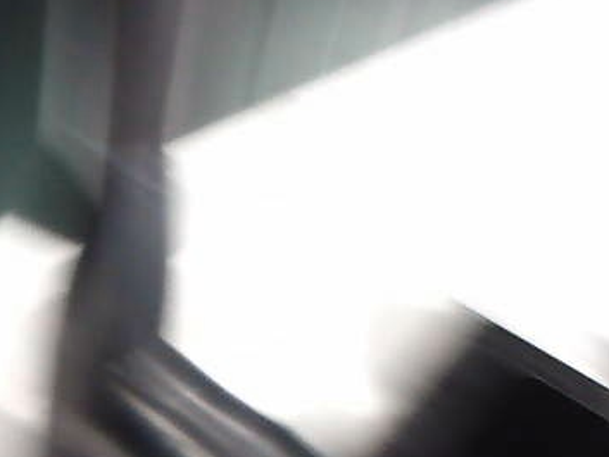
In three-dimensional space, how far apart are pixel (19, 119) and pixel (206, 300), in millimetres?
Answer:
That's roughly 152 mm.
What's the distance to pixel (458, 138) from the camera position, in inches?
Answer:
It's about 24.0 in away.
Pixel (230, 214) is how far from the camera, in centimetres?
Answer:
37.4 cm or so.
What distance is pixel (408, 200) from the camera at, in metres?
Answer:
Roughly 0.503 m.
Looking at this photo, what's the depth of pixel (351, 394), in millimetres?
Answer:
It's about 342 mm away.
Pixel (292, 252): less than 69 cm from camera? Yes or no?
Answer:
yes
